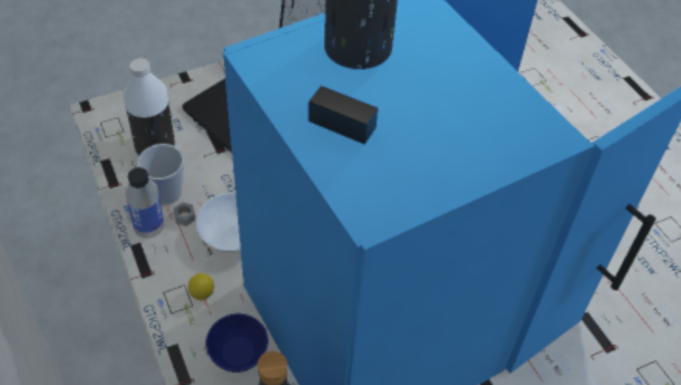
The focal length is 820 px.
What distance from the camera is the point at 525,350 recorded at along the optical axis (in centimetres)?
114.7

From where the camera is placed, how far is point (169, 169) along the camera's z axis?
1347 mm

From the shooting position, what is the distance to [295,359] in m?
1.117

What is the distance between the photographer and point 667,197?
139.3cm

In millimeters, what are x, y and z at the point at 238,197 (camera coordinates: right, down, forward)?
(-133, 6, 1066)

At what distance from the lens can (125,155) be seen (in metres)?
1.400

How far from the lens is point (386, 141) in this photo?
31.81 inches

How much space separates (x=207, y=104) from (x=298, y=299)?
0.591 meters

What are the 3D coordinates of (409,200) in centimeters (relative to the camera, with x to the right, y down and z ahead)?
(6.3, 0.7, 76.4)

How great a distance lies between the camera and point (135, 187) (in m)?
1.212

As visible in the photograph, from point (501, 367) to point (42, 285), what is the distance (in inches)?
60.73

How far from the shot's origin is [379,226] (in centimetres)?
74.4

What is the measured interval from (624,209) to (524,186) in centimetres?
25.2

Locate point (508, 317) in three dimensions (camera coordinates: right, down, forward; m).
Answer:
(0.205, 0.152, 1.041)

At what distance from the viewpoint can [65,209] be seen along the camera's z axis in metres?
2.456

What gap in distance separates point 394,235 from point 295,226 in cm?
17.1
